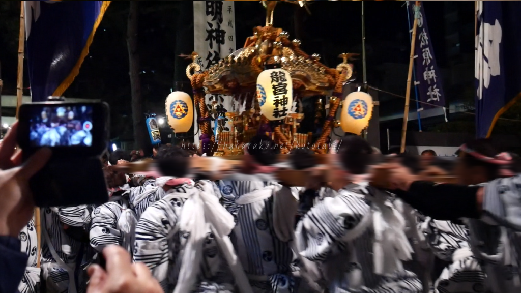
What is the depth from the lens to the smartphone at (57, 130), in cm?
73.6
